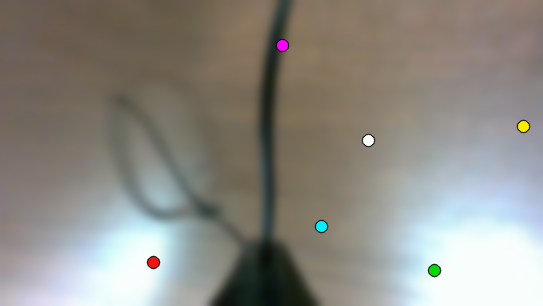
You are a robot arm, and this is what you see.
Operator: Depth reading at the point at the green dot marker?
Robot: approximately 181mm
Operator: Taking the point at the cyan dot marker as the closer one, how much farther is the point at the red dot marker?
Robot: approximately 49mm
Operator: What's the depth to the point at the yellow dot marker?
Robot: approximately 149mm
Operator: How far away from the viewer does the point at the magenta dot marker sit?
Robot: approximately 171mm
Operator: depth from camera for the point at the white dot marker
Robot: approximately 172mm
